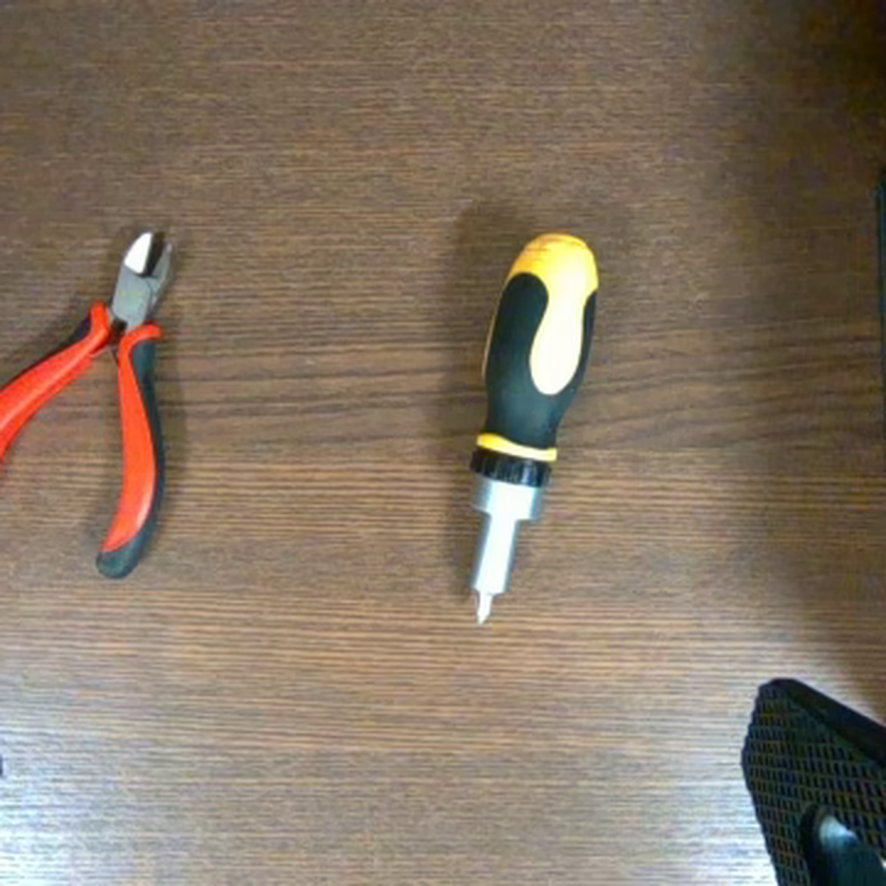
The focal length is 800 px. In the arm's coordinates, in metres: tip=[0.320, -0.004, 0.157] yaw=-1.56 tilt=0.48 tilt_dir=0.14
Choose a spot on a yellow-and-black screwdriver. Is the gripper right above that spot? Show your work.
Yellow-and-black screwdriver: pixel (530, 395)
Going straight down, the gripper lands at: (403, 557)
Gap right in the image ≈ 0.037 m
Gap up in the image ≈ 0.051 m
Image right, in the arm's axes = (cos(yaw), sin(yaw)) = (cos(-1.56), sin(-1.56)) = (0.011, -1.000)
Image up, in the arm's axes = (-sin(yaw), cos(yaw)) = (1.000, 0.011)
Move = gap right × image right + gap up × image up = 0.037 × (0.011, -1.000) + 0.051 × (1.000, 0.011) = (0.051, -0.036) m
Target = tip + move = (0.320, -0.004) + (0.051, -0.036) = (0.371, -0.040) m
Length of the move = √(0.051² + (-0.036)²) = 0.062 m
Lined up (within 0.02 m)? 0.062 ≥ 0.02, so no
